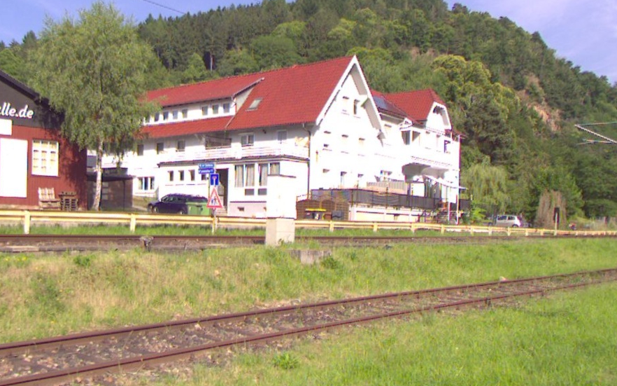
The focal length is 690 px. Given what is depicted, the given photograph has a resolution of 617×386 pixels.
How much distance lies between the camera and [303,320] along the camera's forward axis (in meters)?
10.9

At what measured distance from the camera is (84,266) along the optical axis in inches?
428

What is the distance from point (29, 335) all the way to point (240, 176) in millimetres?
40301

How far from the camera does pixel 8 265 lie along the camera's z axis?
9.86 metres

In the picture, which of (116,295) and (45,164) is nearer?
(116,295)

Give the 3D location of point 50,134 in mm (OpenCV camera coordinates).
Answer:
(-14417, -3215, 37269)

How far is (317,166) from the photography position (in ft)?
160

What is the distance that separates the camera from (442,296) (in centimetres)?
1546

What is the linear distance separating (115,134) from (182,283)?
79.4 feet

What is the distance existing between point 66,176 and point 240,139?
16.8 metres

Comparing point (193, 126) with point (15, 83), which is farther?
point (193, 126)

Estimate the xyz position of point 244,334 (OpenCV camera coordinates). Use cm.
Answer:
(-79, 167, 846)

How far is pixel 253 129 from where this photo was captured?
51.4m

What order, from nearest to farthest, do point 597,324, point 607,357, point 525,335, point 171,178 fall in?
point 607,357 → point 525,335 → point 597,324 → point 171,178

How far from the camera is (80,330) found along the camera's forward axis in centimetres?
822

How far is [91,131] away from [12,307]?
1019 inches

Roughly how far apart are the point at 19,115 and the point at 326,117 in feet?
71.3

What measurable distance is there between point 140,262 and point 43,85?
26.1 meters

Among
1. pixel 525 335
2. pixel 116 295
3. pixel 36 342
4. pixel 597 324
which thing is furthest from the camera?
pixel 597 324

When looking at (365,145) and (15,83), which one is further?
(365,145)

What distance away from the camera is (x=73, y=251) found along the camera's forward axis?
39.0ft

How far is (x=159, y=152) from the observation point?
173 ft

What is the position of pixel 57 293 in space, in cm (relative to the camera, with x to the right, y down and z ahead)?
(-371, 142, 981)
